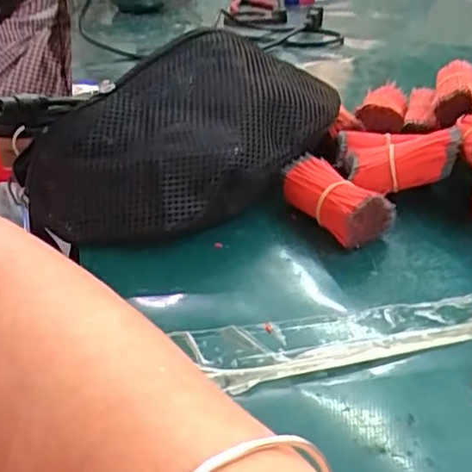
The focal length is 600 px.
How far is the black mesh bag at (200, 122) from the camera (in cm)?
41.4
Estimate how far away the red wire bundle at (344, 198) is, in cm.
38.6
